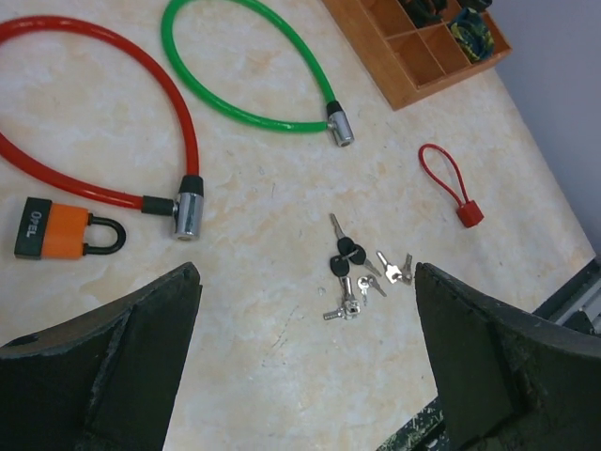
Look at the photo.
distance left right from fingers to the padlock near (53, 227)?
(A) left 193 mm (B) right 193 mm
Answer: A
What's the fingertip-to-target distance if the target is the silver key near (391, 270)?
(A) 309 mm (B) 172 mm
Answer: A
Compute the distance along the gripper's forward axis from the finger tips to the padlock near (53, 227).
(A) 288 mm (B) 163 mm (C) 93 mm
Answer: C
